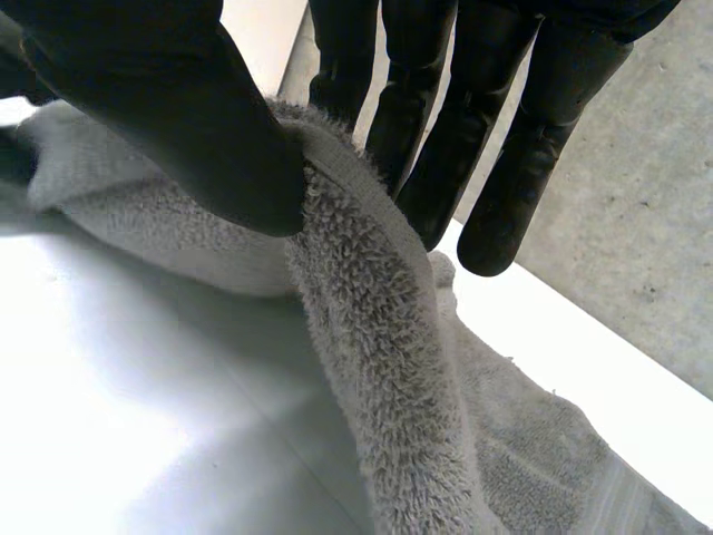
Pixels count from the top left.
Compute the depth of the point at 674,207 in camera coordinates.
Estimated at 0.561 m.
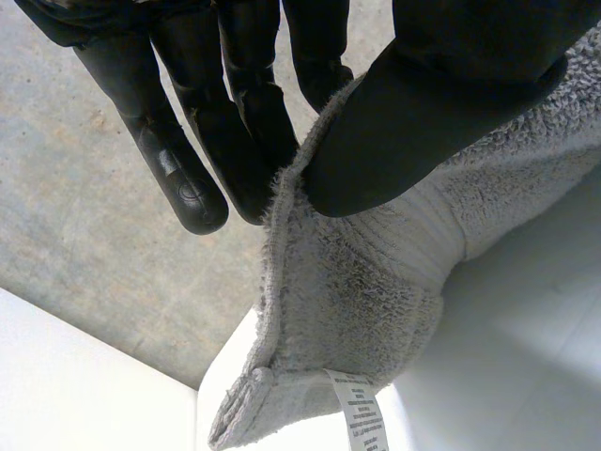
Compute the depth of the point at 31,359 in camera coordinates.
Estimated at 0.517 m.
